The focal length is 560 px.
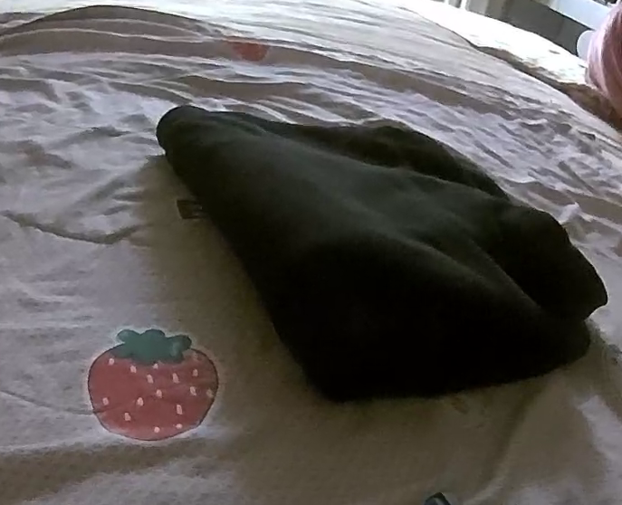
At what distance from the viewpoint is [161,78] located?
0.53 meters

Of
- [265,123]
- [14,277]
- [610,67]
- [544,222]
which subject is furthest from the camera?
[610,67]

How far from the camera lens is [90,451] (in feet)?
0.60

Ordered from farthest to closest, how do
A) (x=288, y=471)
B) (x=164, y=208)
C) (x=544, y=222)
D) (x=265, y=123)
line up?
(x=265, y=123), (x=164, y=208), (x=544, y=222), (x=288, y=471)

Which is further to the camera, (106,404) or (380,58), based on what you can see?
(380,58)

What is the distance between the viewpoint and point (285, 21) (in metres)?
0.90

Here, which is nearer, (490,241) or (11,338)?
(11,338)

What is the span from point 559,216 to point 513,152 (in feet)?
0.44

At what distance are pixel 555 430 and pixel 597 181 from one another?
1.463 ft

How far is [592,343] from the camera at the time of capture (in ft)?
1.07

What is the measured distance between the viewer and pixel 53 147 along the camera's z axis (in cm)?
37.5

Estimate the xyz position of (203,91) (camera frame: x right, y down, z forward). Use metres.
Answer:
(-0.099, -0.160, 0.527)

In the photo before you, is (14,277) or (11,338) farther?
(14,277)

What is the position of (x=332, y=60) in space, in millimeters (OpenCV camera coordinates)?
(34, -233, 653)

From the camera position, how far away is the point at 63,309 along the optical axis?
9.99 inches

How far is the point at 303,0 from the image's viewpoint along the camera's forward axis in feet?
3.71

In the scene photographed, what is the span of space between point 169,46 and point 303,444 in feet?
1.67

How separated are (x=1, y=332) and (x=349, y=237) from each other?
165 millimetres

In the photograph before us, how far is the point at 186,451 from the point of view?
0.648ft

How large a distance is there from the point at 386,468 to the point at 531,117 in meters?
0.65

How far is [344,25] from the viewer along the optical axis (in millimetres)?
985

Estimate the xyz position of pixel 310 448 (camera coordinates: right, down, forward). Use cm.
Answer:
(0.1, 7.8, 21.5)

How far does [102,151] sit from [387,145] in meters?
0.21
